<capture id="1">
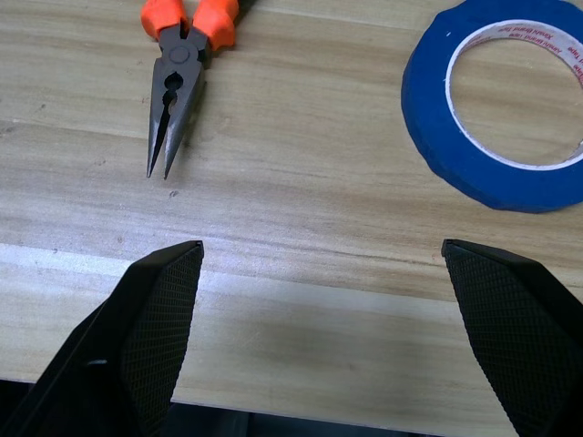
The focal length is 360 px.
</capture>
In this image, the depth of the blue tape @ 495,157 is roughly 0.17m.
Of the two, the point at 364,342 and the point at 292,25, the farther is the point at 292,25.
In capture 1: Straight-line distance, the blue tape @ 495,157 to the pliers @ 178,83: 0.15m.
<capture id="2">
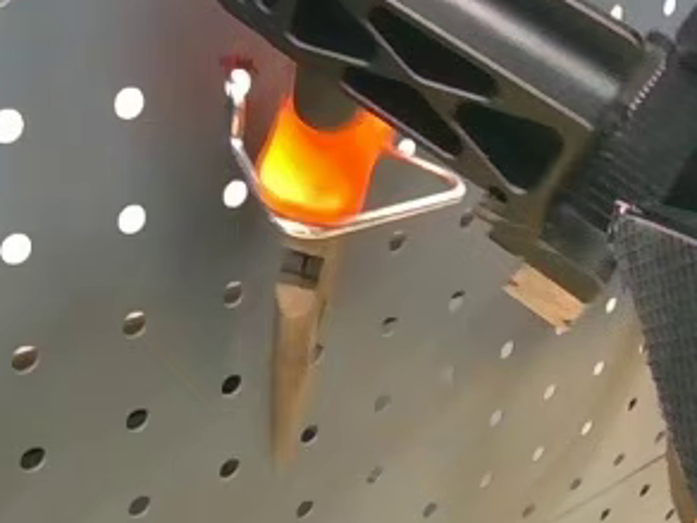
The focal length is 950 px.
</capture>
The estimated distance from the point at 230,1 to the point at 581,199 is 0.05m.
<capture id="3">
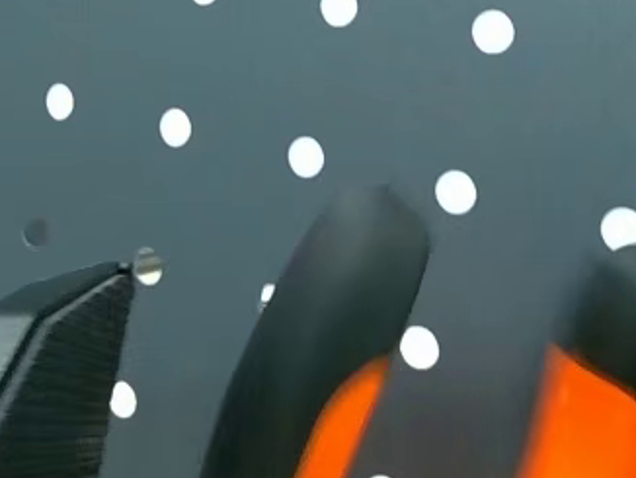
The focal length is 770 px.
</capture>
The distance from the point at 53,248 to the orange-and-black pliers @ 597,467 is 0.10m.
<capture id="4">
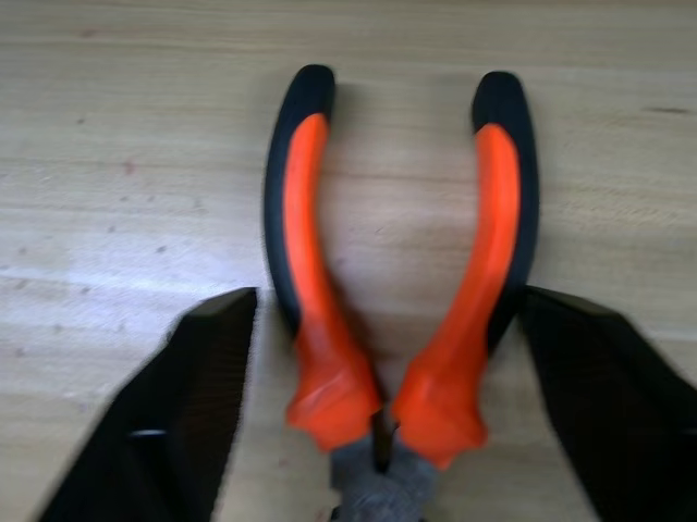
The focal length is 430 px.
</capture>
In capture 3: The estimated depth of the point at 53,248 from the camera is 0.14m.
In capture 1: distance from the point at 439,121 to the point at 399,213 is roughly 0.05m
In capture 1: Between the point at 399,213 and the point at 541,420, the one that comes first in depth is the point at 541,420.
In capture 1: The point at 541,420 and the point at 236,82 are 0.17m apart.
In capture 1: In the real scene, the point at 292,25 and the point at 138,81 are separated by 0.08m, point to point.
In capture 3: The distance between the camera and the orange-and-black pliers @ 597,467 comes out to 0.10m.
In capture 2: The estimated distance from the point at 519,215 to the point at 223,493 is 0.13m.
